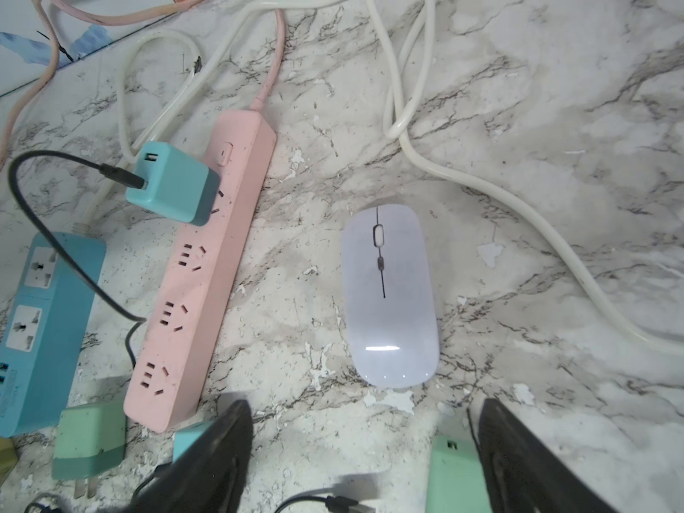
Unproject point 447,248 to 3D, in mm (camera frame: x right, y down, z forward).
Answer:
(72, -5, 191)

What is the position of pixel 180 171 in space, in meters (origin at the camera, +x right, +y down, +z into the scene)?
(-0.106, -0.052, 0.195)

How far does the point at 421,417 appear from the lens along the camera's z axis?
0.177 m

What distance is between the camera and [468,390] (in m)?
0.171

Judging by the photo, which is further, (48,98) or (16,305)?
(48,98)

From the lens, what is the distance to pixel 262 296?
0.228 metres

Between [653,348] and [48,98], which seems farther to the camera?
[48,98]

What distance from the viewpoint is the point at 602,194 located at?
0.551 ft

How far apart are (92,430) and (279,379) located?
144 mm

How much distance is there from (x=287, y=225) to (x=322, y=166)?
0.173ft

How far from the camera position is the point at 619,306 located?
155 mm

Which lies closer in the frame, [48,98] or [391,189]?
[391,189]

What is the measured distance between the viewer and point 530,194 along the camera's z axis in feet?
0.593

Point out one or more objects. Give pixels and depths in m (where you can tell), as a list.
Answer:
- pink power strip (198, 285): 0.214 m
- white cord (523, 208)

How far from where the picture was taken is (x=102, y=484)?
0.242m

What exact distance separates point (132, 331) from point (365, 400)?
0.698 feet

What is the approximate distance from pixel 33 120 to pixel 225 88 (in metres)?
0.284

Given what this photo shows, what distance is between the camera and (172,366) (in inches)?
8.21
